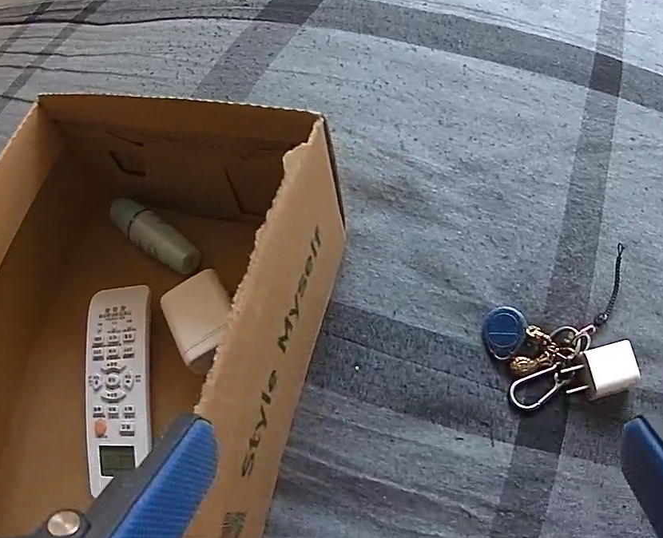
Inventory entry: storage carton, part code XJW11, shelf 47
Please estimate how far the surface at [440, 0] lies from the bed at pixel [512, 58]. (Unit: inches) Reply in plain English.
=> Close to 4 inches.
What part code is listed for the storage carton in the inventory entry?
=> The part code listed for the storage carton is XJW11.
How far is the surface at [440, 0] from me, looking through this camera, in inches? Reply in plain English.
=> Looks like 17 inches.
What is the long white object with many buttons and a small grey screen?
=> A remote control
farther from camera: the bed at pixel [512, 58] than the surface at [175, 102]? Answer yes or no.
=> yes
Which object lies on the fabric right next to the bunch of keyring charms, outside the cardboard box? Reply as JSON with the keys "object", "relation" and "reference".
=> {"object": "white plug adapter", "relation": "next to", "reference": "keyring charms"}
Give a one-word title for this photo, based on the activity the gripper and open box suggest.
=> Tidying
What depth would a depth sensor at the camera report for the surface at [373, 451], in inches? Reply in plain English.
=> 10 inches, roughly.
